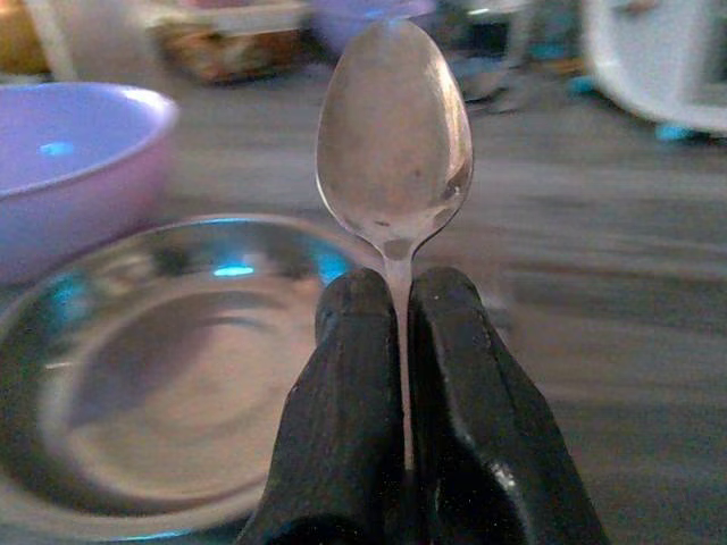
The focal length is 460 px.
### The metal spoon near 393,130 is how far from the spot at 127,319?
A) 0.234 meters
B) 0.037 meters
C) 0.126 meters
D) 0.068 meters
C

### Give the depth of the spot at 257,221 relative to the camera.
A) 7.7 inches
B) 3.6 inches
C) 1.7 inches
A

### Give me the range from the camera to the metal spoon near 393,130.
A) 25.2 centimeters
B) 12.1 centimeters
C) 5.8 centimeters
B

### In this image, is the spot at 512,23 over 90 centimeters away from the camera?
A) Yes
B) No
B

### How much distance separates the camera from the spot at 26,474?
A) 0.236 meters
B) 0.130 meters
B

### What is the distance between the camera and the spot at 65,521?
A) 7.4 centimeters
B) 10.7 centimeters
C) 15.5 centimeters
B

